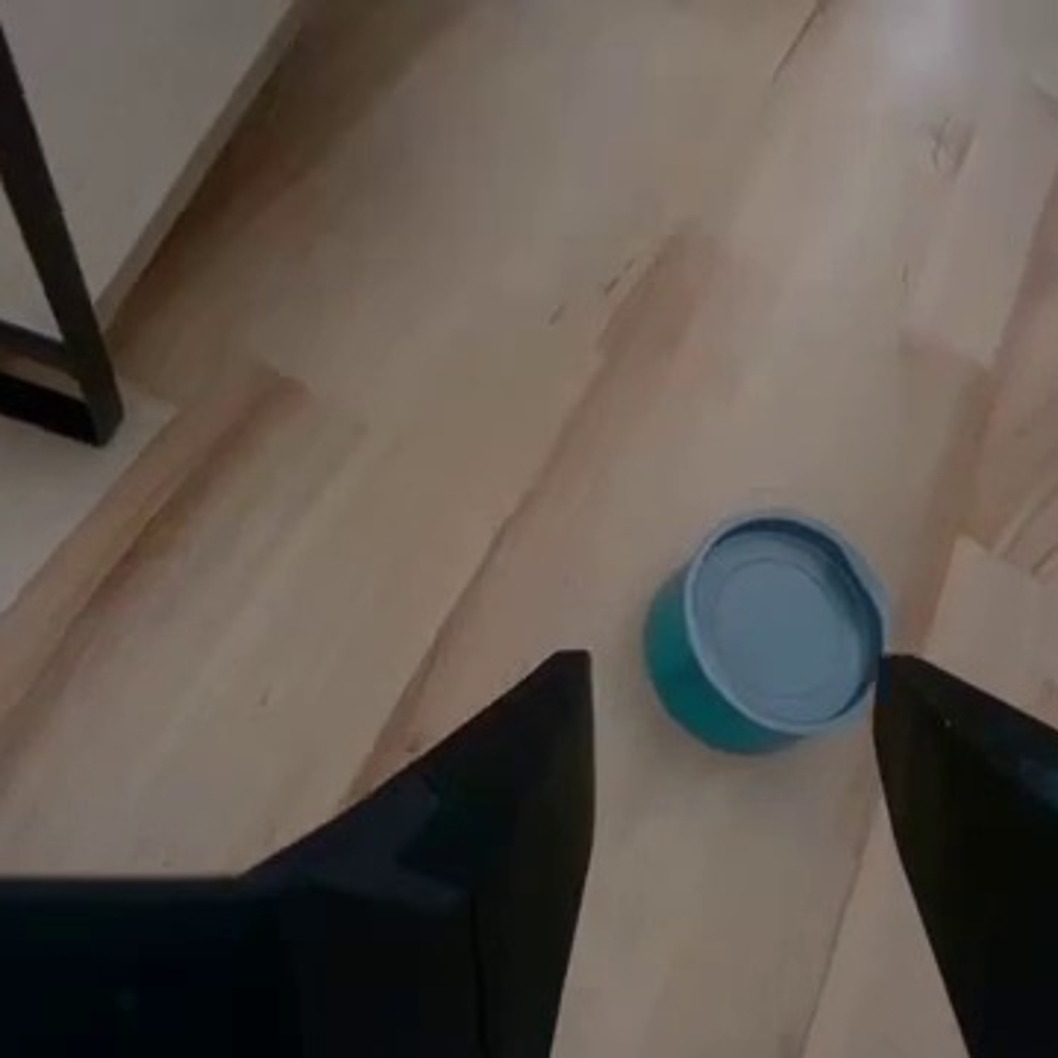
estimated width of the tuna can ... 7 cm
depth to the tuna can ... 27 cm
